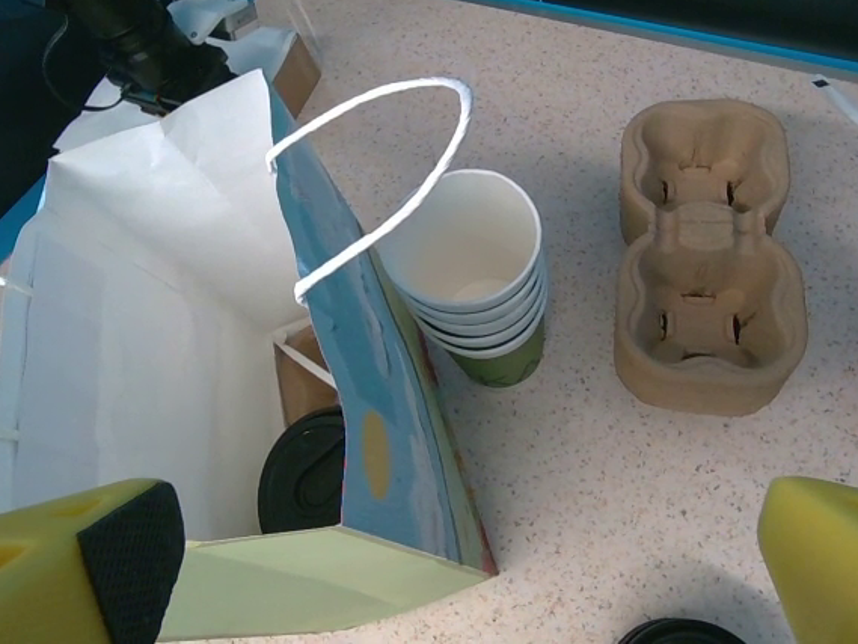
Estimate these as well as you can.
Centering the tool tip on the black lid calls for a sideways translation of 8 cm left.
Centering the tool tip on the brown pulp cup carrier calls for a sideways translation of 16 cm right.
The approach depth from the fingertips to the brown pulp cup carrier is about 28 cm.
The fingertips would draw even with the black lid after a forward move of 16 cm.
